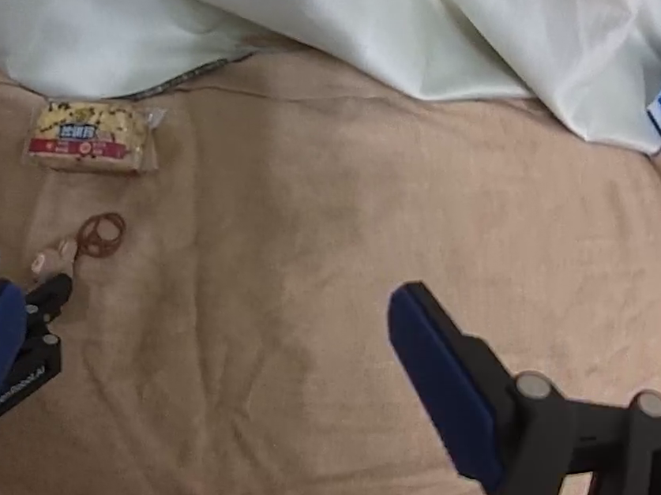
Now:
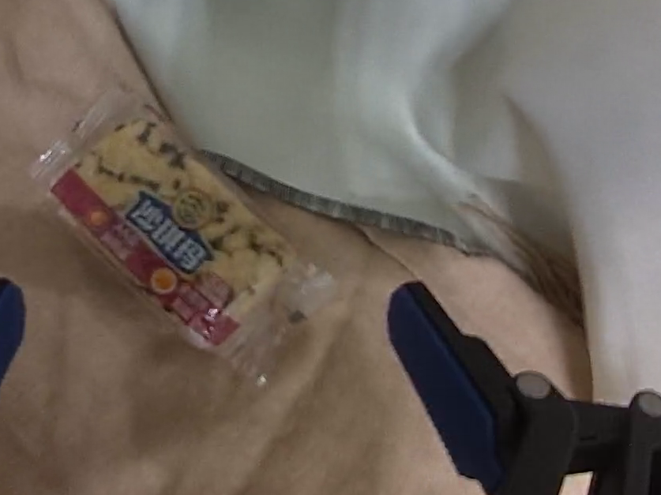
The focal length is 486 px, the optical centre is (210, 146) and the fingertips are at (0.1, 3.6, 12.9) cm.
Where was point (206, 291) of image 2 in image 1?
[102, 139]
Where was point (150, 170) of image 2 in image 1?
[58, 116]
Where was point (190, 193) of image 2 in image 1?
[77, 112]
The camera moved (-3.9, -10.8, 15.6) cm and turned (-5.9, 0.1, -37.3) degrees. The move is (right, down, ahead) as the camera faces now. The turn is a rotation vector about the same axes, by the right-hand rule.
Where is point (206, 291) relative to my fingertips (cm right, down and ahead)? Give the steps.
Same point in image 1: (102, 139)
Lens distortion: small
Without the rotation = (102, 139) rotated by (5.9, -0.1, 37.3) degrees = (142, 27)
Disparity in y = 27 - 291 = -264 px
Pixels from centre = 27 - 146 = -119 px
Depth = (focal length * move down - pixels from centre * move ahead) / disparity = (486 * (-10.8) - (-119) * 15.6) / (-264) = (-5248.8 - (-1856.4)) / (-264) = -3392.4 / (-264) = 12.8 cm
Right of the camera = (x - centre x) * depth / focal length = (206 - 210) * 12.8 / 486 = -0.1 cm
Down from the camera = (y - centre y) * depth / focal length = (291 - 146) * 12.8 / 486 = 3.8 cm
Offset = (right, down, depth) - fingertips = (-0.1, 3.8, 12.8) - (0.1, 3.6, 12.9) = (-0.2, 0.2, -0.1) cm
Would closing now pinch that exact spot? yes
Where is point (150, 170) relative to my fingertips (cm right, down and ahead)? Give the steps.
Same point in image 1: (58, 116)
Lens distortion: small
Without the rotation = (58, 116) rotated by (5.9, -0.1, 37.3) degrees = (120, -20)
Disparity in y = -20 - 170 = -190 px
Pixels from centre = -20 - 146 = -166 px
Depth = (focal length * move down - pixels from centre * move ahead) / disparity = (486 * (-10.8) - (-166) * 15.6) / (-190) = (-5248.8 - (-2589.6)) / (-190) = -2659.2 / (-190) = 14.0 cm
Right of the camera = (x - centre x) * depth / focal length = (150 - 210) * 14.0 / 486 = -1.7 cm
Down from the camera = (y - centre y) * depth / focal length = (170 - 146) * 14.0 / 486 = 0.7 cm
Offset = (right, down, depth) - fingertips = (-1.7, 0.7, 14.0) - (0.1, 3.6, 12.9) = (-1.8, -2.9, 1.1) cm
Would closing now pinch that exact spot? no
